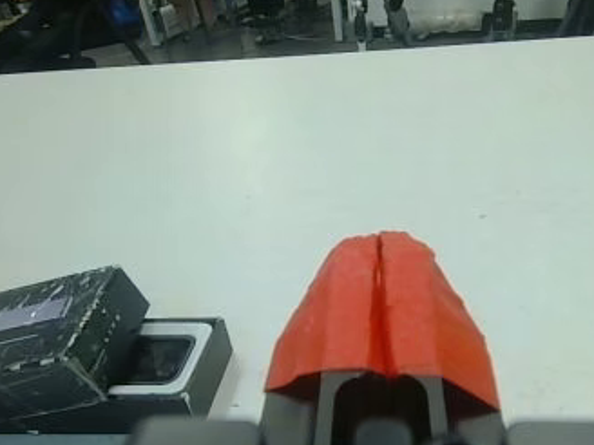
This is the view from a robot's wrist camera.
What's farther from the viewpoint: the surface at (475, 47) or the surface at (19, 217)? The surface at (475, 47), by depth.
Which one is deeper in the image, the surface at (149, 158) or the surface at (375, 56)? The farther one is the surface at (375, 56).
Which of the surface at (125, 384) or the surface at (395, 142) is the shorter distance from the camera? The closer one is the surface at (125, 384).
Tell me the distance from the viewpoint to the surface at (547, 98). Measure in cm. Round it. 47cm, roughly.
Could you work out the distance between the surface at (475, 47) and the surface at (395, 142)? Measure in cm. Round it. Estimated: 26cm.
